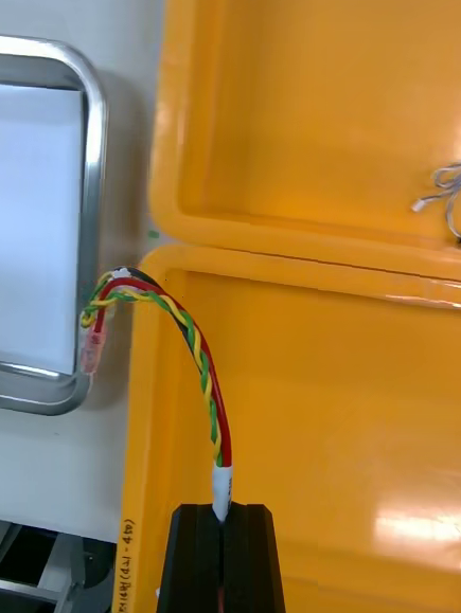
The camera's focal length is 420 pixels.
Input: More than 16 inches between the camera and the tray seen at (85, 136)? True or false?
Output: False
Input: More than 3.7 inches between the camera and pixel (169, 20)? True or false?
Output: True
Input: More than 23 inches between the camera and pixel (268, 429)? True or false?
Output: False
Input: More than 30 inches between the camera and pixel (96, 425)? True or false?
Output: False
